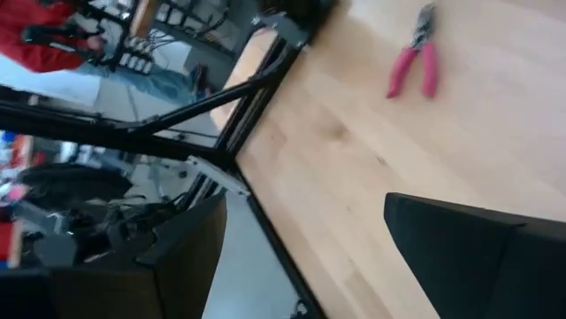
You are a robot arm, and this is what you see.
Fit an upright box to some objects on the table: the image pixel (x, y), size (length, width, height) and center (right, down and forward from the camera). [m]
1. pink handled pliers: [422, 42]; [0.129, 0.059, 0.017]; [0.189, -0.148, 0.395] m

